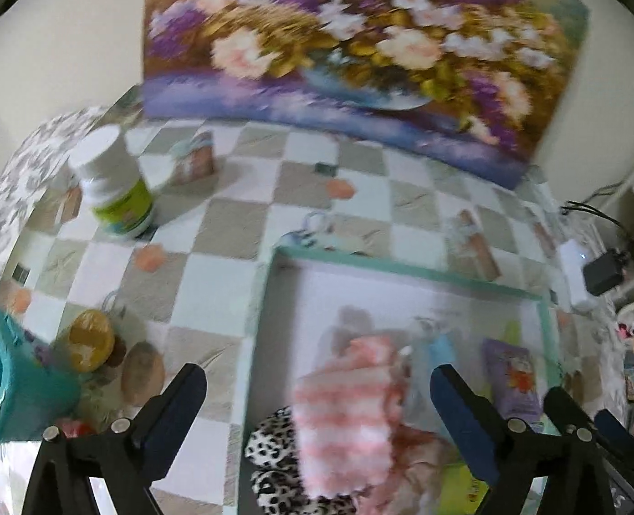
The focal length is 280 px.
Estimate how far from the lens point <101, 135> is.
6.1 in

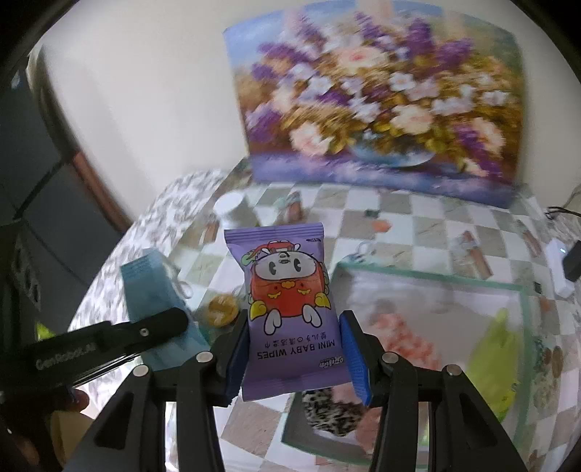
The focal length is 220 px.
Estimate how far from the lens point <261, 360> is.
3.8 in

